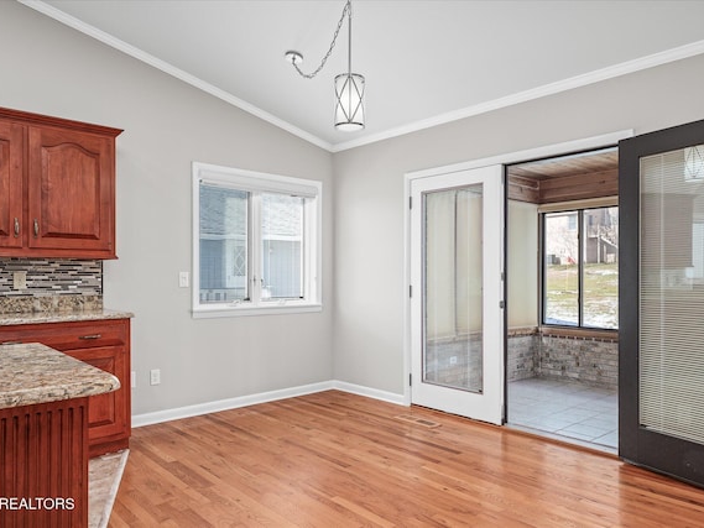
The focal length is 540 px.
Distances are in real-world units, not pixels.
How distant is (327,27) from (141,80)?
65.8 inches

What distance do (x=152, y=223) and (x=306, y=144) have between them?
5.95ft

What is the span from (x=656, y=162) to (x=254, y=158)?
3.28 m

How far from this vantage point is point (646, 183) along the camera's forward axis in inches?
132

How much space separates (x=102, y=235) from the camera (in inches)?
148

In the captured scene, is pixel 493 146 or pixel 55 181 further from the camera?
pixel 493 146

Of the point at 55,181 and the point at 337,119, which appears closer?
the point at 337,119

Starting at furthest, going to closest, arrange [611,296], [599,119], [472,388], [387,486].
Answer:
[611,296]
[472,388]
[599,119]
[387,486]

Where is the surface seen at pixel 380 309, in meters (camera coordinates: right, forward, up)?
(0.27, 5.15, -0.44)

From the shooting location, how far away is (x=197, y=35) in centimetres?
391

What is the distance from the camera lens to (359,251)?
538 centimetres

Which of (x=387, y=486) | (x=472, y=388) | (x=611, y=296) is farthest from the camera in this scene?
(x=611, y=296)

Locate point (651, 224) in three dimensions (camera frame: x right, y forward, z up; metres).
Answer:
(1.86, 3.33, 0.25)

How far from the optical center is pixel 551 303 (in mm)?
6766

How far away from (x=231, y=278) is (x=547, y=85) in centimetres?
307

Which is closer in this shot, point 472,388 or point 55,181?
point 55,181

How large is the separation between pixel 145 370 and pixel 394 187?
2.67m

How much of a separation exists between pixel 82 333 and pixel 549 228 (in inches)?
216

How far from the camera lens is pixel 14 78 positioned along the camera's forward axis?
375 centimetres

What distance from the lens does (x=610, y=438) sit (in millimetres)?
3931

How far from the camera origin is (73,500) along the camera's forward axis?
1.40m

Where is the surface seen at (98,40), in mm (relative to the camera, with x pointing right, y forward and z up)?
(-1914, 4099, 1690)

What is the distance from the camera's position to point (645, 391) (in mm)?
3309
